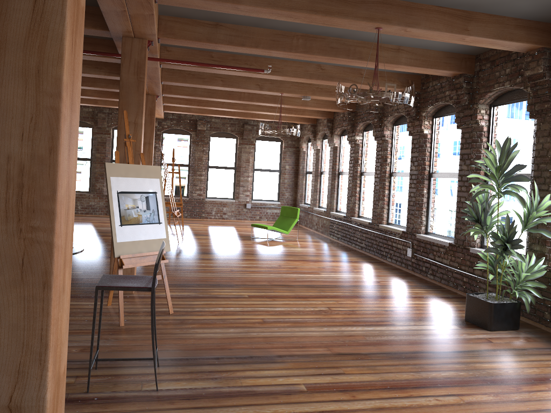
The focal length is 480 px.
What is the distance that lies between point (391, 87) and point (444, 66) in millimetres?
2471

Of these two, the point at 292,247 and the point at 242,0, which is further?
the point at 292,247

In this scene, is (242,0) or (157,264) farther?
(242,0)

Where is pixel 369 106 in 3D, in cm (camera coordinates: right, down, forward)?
(106, -88, 537)

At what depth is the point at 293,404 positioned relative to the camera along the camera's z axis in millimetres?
3202

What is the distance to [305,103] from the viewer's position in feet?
35.2

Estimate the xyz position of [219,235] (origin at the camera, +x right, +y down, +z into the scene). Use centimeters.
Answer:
(-138, 125, 1171)

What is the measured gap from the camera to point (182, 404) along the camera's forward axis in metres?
3.11

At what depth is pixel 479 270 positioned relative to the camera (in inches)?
253

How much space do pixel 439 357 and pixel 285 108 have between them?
872 cm

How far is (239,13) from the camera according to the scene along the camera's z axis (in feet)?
15.5

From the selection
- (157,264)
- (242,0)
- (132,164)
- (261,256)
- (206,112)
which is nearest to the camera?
(157,264)

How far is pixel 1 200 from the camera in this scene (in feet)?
4.68

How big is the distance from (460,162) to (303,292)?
2.99 m

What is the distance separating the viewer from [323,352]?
420 cm

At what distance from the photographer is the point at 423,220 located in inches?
319

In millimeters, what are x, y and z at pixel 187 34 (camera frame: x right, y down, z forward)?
(-1076, -1840, 5830)

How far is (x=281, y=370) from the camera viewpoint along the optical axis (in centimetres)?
375

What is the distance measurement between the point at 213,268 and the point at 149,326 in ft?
9.93

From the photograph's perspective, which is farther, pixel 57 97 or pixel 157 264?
pixel 157 264

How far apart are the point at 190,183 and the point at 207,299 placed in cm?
962

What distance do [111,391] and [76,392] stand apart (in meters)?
0.23

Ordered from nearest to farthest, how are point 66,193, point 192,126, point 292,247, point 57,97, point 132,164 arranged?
point 57,97 < point 66,193 < point 132,164 < point 292,247 < point 192,126
